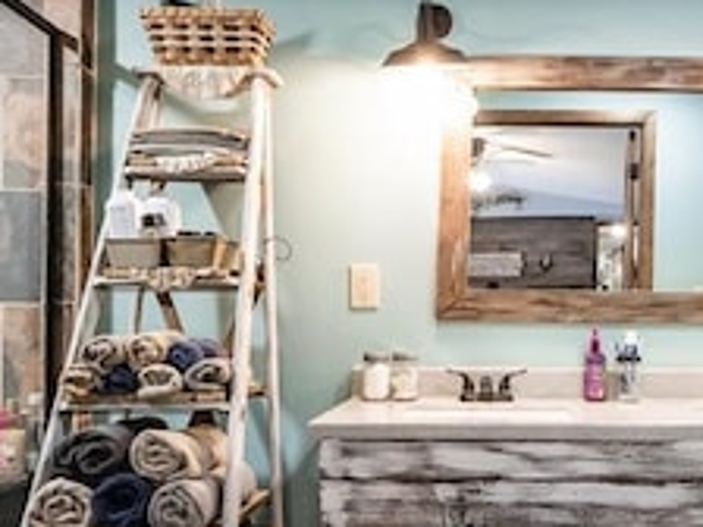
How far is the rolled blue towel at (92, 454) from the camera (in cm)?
185.1
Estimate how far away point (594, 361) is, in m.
2.439
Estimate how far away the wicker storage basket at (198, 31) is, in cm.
222.1
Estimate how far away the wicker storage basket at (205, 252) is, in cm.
203.1
